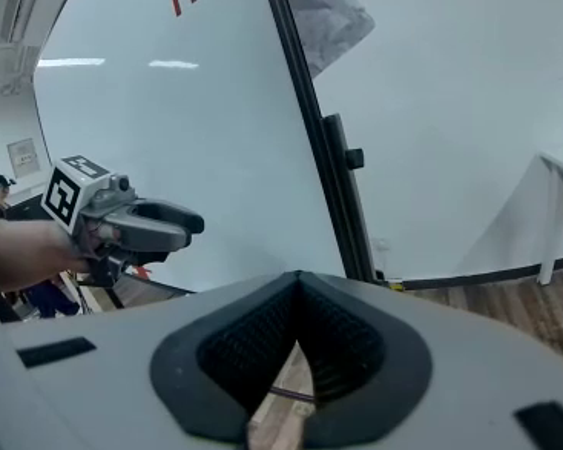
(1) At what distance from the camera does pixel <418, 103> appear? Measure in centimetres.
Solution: 85.2 cm.
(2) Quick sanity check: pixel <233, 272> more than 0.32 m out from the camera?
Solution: Yes.
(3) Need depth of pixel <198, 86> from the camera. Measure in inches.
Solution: It's about 11.5 in away.
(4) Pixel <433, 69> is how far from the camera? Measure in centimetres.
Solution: About 74.8 cm from the camera.
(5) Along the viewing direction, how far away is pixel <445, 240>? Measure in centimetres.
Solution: Its depth is about 113.3 cm.
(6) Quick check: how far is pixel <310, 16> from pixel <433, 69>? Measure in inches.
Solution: Around 36.8 in, point to point.
